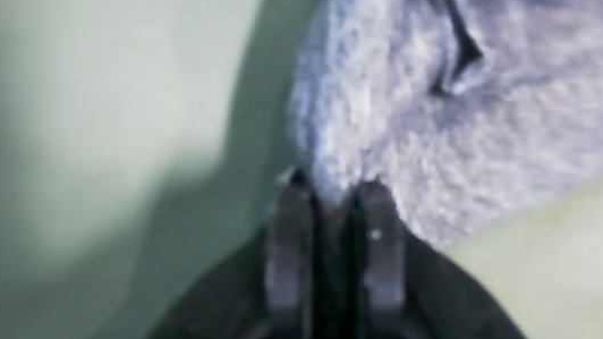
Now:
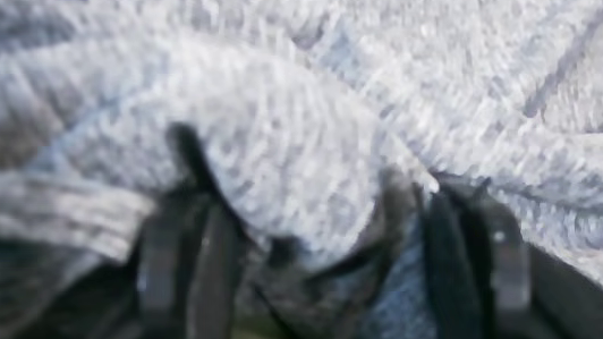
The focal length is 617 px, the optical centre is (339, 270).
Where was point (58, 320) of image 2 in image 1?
on the gripper
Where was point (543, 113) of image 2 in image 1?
out of view
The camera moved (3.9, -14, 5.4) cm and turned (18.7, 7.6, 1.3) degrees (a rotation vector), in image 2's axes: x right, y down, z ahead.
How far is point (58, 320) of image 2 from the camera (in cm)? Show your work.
Match in image 1: it moves with the camera, so can't triangulate
Estimated depth ≈ 7.7 cm
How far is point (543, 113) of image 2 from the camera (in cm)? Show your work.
Match in image 1: out of view, so can't triangulate
Estimated depth ≈ 15.9 cm
